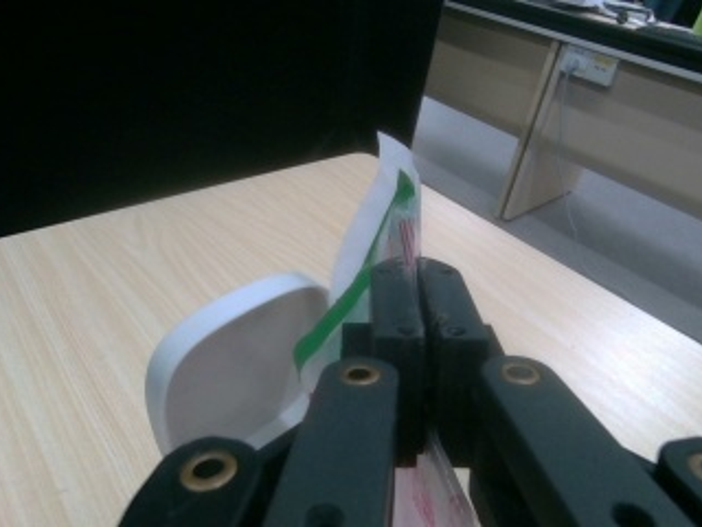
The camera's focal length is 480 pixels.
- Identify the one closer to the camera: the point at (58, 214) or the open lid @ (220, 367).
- The open lid @ (220, 367) is closer.
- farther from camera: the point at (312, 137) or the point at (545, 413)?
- It's the point at (312, 137).
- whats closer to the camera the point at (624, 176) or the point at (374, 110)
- The point at (374, 110), by the look of it.
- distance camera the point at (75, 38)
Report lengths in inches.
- That's 26 inches.
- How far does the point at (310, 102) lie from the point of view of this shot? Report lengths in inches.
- About 40 inches.
